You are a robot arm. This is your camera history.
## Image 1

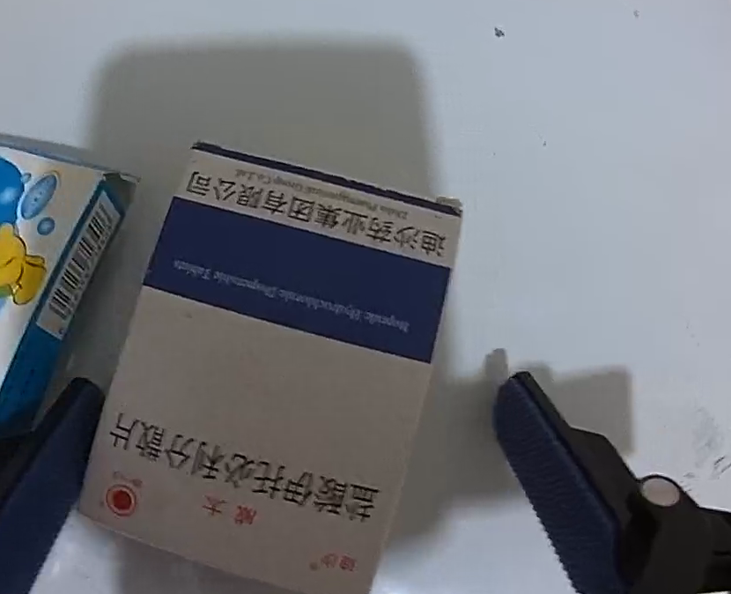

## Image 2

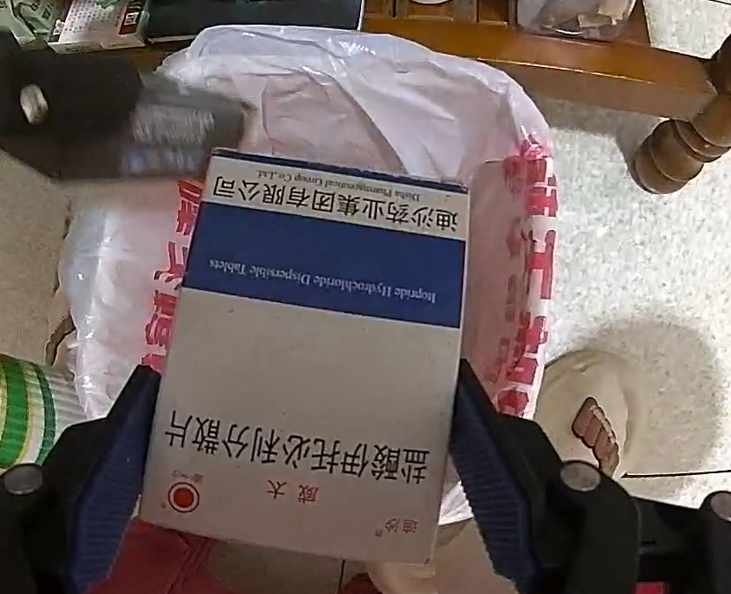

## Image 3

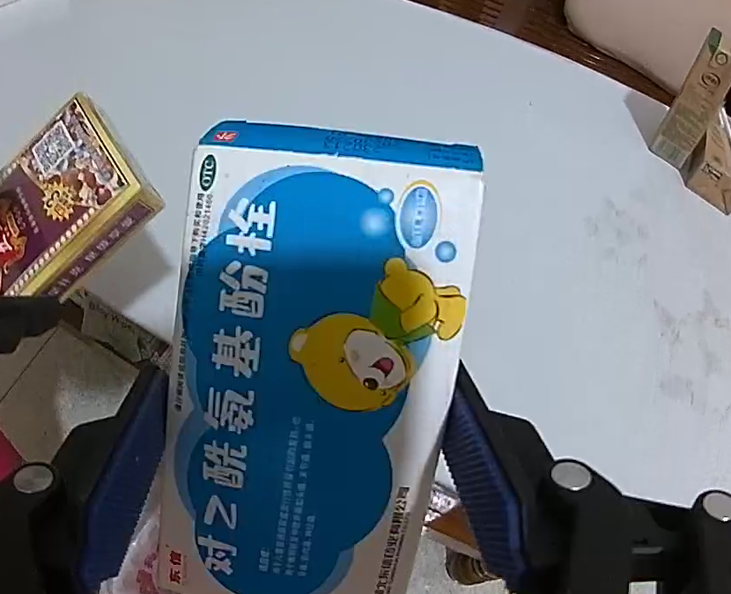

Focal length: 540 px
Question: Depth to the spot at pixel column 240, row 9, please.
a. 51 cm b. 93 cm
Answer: a. 51 cm

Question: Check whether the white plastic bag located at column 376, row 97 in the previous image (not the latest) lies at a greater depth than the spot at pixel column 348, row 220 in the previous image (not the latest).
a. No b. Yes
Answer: b. Yes

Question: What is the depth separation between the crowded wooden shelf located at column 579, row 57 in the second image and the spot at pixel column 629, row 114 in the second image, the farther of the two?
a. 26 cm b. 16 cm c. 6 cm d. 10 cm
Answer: b. 16 cm

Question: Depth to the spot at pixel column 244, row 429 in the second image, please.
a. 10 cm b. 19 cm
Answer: a. 10 cm

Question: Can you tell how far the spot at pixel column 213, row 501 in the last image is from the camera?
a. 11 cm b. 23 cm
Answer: a. 11 cm

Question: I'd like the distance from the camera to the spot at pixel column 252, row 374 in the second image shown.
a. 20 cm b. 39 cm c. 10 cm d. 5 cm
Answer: c. 10 cm

